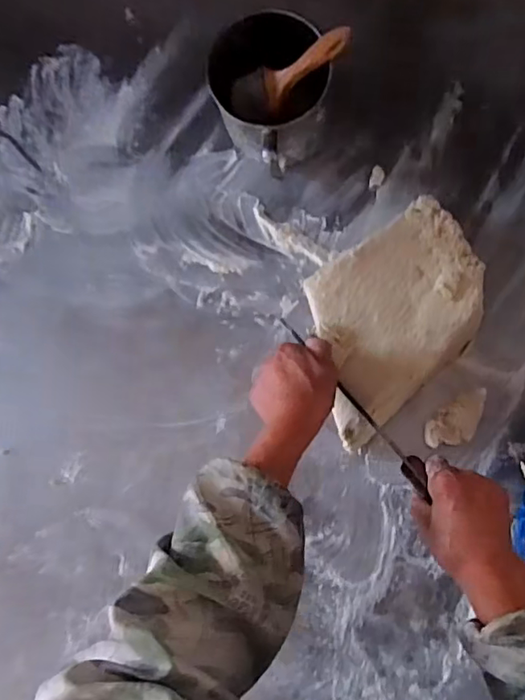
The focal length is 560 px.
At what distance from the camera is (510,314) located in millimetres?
695

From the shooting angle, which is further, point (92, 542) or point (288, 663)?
point (92, 542)

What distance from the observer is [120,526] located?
69.5cm

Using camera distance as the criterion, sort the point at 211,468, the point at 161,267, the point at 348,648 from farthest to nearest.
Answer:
the point at 161,267 > the point at 348,648 > the point at 211,468

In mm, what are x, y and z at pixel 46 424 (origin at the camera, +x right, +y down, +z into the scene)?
(-265, 104, 755)

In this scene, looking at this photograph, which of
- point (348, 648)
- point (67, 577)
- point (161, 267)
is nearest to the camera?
point (348, 648)

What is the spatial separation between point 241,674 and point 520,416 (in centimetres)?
45.8

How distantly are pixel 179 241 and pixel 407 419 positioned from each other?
0.372 meters

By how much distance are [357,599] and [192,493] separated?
0.315 m

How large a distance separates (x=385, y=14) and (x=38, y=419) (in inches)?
27.71

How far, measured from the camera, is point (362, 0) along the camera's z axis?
83.0 cm

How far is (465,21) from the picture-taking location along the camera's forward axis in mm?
803

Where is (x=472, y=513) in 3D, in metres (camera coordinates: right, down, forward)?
(0.173, 0.136, 0.425)

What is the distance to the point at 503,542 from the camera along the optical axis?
0.422m

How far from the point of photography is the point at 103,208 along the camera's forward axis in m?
0.825

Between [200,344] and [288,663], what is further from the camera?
[200,344]

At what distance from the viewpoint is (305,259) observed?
0.749 m

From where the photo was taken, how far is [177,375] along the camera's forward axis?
0.733 meters

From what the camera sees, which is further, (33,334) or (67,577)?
(33,334)

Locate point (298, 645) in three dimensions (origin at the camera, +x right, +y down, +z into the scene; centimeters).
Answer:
(4.3, 36.2, 63.0)

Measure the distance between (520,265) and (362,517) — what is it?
1.251ft

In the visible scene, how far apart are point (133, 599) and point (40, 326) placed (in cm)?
50.3

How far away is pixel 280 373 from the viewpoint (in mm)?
531
